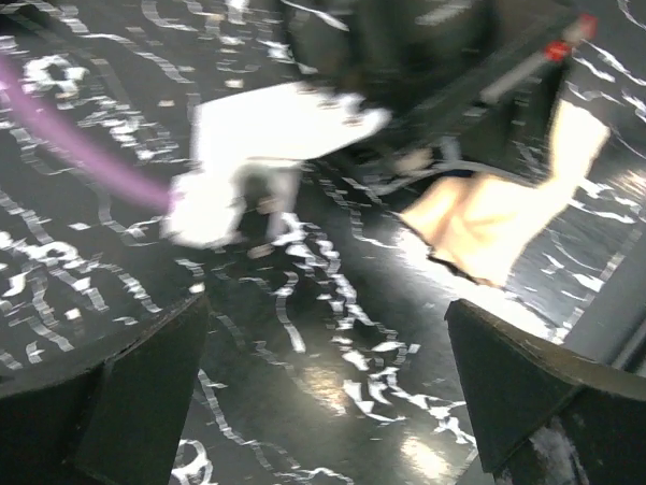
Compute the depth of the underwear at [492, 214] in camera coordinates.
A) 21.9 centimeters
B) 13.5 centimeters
A) 21.9 centimeters
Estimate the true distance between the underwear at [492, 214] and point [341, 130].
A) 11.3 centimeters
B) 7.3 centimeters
A) 11.3 centimeters
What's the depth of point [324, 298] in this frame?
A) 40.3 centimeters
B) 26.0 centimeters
B) 26.0 centimeters
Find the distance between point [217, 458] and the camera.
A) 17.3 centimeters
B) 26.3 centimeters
B) 26.3 centimeters
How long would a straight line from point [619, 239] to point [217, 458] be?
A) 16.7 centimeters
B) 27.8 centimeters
B) 27.8 centimeters
